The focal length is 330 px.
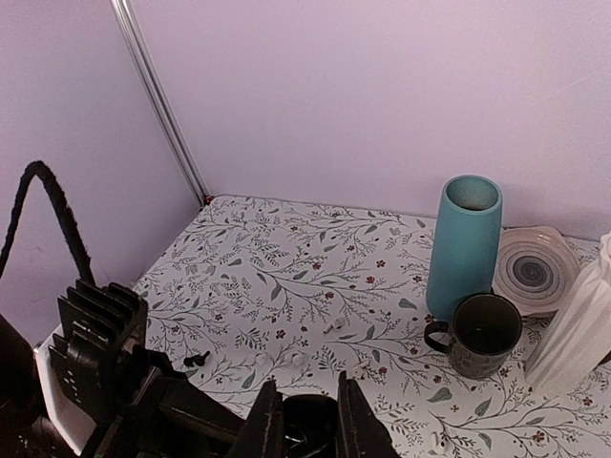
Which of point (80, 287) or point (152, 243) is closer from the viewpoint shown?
point (80, 287)

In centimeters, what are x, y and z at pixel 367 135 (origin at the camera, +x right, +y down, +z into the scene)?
(11.1, -16.6, 57.5)

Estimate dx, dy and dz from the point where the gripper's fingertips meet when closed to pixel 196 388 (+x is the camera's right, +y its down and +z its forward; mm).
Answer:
(-58, 31, 53)

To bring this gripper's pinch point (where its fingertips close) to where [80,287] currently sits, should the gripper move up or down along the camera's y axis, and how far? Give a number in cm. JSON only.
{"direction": "up", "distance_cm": 3.3}

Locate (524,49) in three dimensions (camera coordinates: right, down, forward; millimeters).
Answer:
(312, -254, 345)

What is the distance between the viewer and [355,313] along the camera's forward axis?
501mm

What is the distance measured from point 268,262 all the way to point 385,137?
324 millimetres

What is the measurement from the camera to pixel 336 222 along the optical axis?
2.224 feet

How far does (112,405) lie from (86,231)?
0.674 metres

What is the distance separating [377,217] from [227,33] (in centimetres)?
48.0

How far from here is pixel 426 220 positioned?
0.619m

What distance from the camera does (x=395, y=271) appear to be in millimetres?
544

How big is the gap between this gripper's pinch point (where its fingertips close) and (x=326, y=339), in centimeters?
40.4

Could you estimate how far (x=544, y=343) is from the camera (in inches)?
11.78

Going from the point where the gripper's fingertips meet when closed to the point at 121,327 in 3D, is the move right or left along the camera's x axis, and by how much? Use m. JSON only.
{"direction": "left", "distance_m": 0.058}

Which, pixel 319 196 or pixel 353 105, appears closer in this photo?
pixel 353 105

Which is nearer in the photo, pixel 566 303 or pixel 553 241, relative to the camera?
pixel 566 303

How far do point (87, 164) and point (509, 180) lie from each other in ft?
2.773

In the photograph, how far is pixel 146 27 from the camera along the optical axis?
598 millimetres

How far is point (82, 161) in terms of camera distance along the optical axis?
1.916 ft

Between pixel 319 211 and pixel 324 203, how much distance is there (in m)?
0.027

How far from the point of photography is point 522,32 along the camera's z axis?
33.2cm

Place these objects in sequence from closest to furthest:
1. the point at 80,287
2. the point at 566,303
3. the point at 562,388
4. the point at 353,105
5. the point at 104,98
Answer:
the point at 80,287 < the point at 566,303 < the point at 562,388 < the point at 353,105 < the point at 104,98

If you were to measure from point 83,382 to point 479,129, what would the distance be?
0.563m

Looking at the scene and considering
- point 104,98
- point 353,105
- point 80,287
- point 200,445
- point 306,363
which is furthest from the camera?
point 104,98

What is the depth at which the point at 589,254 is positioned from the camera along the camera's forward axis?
44.3 cm

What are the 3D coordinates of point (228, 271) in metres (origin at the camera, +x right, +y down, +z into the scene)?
(-0.158, 0.090, 0.643)
